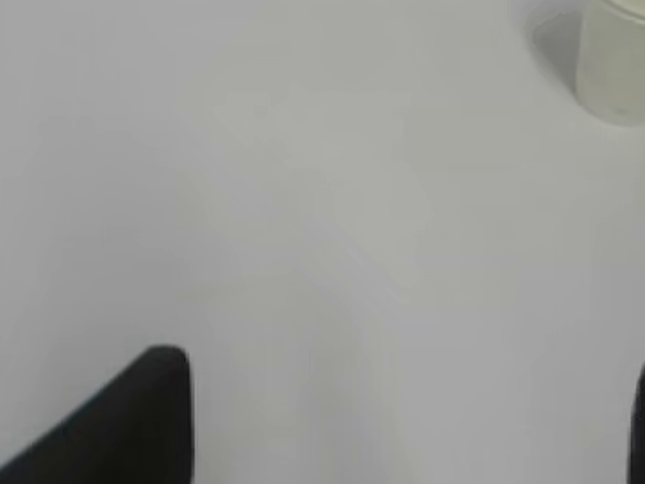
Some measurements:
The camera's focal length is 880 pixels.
| point <426, 256> depth value | 41 cm |
| true distance point <388, 440> to point <426, 256> | 9 cm |
| depth at point <127, 483> | 10 cm |
| distance between point <399, 56> and point <533, 327> | 18 cm |
| sensor-to-point <188, 249> distance | 41 cm |
| point <399, 56> vs point <388, 440> nearer | point <388, 440> |
| camera-to-point <533, 327> distance | 38 cm |
| camera depth of point <281, 9> | 51 cm |
